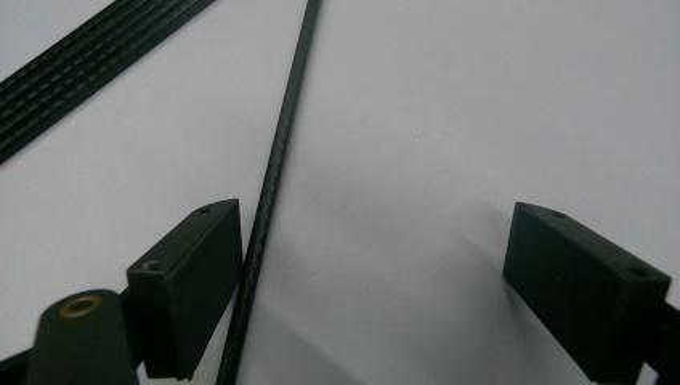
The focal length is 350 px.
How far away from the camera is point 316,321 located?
0.100 metres

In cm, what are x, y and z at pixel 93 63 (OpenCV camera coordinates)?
(-9.4, -5.0, 13.3)

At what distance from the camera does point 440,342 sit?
0.099m

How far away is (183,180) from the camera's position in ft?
0.387

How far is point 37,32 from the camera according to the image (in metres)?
0.145

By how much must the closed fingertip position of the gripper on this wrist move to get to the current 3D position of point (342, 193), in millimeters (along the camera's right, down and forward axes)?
(-8, -6, 5)

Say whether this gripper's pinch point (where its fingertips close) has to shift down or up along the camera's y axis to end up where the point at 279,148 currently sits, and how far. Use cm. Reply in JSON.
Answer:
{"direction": "up", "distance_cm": 2.2}

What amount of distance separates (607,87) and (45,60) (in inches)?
8.70

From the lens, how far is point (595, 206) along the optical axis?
11.8cm

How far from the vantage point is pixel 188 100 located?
0.132 meters

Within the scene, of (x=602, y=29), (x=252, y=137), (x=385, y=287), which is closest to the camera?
(x=385, y=287)

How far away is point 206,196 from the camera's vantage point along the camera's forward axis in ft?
0.380

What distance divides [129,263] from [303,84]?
8.7cm

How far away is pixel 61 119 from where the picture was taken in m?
0.127

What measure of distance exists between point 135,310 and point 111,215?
0.065m

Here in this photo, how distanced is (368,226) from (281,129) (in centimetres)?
4.8

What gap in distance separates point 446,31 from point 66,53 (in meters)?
0.154

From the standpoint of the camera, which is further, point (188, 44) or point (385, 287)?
point (188, 44)

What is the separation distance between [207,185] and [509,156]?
10.6 cm

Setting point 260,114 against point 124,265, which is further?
point 260,114

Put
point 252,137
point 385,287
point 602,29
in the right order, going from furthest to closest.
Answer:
point 602,29, point 252,137, point 385,287

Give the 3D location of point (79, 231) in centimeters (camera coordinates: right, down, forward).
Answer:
(-8.3, 1.3, 11.0)

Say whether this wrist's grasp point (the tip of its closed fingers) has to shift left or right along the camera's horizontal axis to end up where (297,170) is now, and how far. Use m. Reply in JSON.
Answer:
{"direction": "left", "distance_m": 0.023}

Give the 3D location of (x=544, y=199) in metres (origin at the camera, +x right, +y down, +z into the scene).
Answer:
(0.070, 0.003, 0.118)

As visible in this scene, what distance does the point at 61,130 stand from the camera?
0.125 m

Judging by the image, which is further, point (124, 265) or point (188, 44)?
point (188, 44)

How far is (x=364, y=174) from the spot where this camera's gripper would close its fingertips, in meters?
0.015
